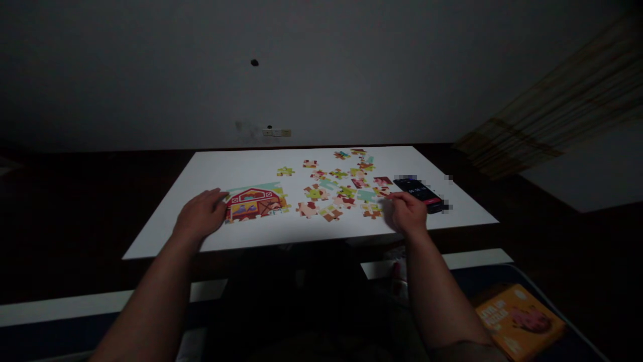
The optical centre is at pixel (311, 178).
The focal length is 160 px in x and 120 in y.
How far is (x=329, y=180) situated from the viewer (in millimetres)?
498

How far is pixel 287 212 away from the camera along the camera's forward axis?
1.344 feet

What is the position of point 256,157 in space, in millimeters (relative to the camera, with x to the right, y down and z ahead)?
(-223, -114, 627)

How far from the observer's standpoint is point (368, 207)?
1.410ft

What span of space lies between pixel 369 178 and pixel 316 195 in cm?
20.0

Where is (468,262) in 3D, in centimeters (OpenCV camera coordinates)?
(61.4, 43.0, 60.4)

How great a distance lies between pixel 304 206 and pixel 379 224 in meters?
0.202

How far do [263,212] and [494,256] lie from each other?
94.6cm

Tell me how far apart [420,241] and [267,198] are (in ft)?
1.249

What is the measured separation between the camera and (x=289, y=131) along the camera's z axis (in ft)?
4.527

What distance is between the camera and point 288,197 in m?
0.444

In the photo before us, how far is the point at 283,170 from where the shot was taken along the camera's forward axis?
528mm

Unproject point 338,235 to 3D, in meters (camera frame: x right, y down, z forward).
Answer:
(0.065, 0.176, 0.368)

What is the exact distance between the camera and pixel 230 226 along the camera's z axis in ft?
1.231

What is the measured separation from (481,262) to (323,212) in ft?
2.406

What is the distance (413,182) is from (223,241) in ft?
1.881

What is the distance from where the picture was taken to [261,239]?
34.8 centimetres

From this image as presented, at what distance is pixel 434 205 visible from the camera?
1.434 ft
